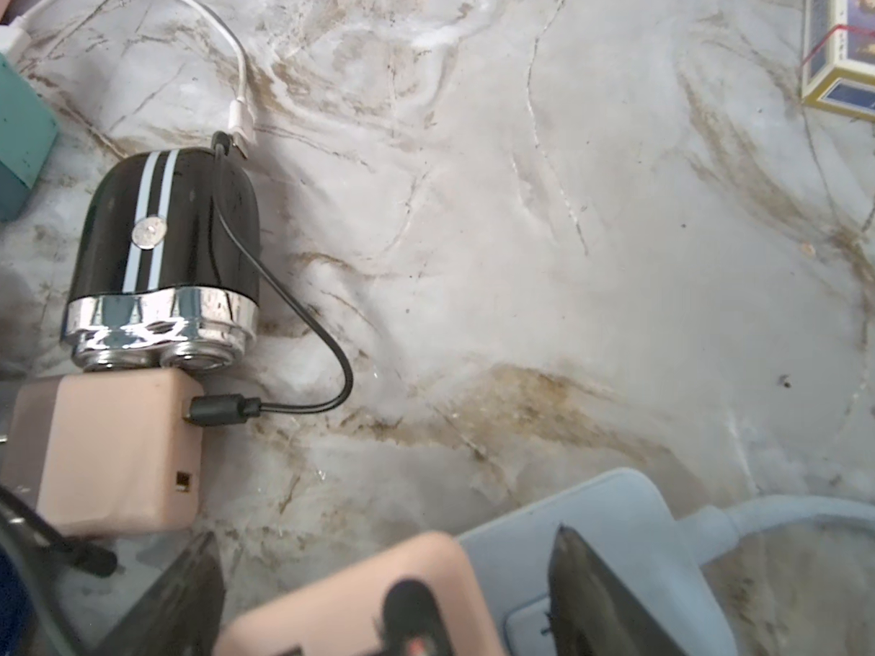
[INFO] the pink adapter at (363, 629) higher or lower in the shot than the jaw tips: lower
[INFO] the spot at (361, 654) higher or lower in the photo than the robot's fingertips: lower
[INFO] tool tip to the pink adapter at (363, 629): 0.019m
